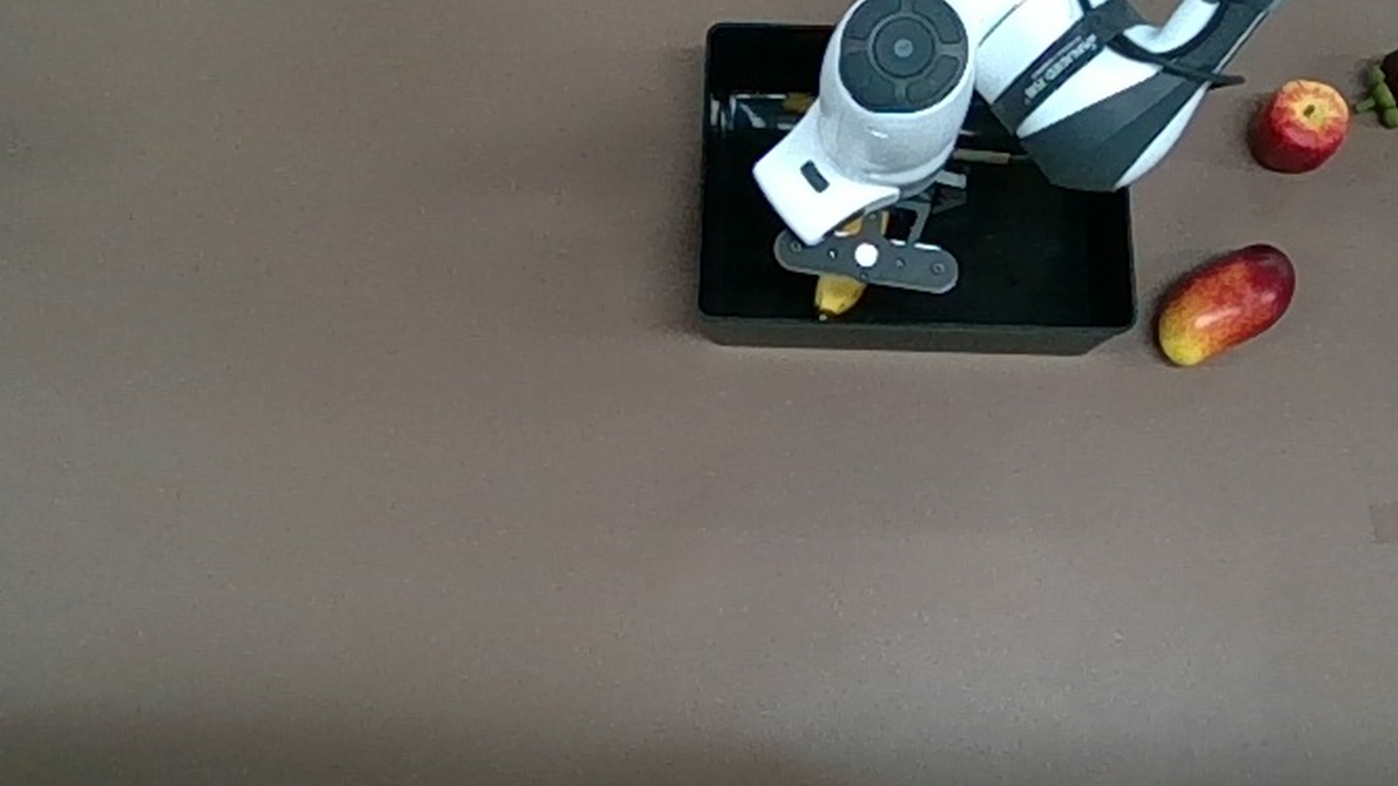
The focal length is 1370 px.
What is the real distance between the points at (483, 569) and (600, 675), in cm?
12.0
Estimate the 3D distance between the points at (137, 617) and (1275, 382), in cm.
89.2
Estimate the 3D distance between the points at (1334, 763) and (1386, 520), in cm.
18.7
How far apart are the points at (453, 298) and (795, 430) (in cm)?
29.5
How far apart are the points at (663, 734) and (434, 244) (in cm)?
42.3
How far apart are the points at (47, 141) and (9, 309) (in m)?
0.147
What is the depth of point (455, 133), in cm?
115.1
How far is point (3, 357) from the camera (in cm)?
108.6
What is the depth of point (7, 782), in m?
0.986
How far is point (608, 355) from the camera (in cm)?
108.8
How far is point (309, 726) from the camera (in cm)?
99.6
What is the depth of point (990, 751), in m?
0.994
